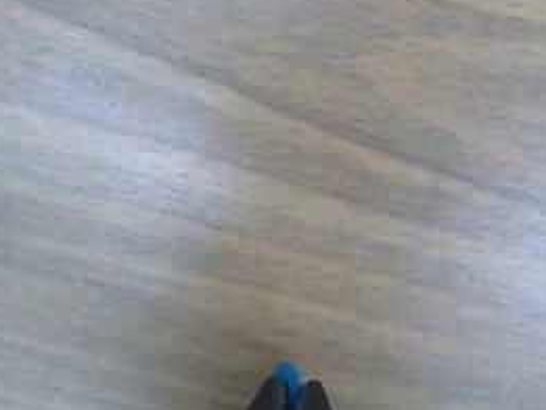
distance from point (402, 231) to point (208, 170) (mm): 38
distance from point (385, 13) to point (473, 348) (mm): 64
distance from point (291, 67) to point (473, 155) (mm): 37
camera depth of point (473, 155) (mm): 151
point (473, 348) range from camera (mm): 154
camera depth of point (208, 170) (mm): 152
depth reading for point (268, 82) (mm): 151
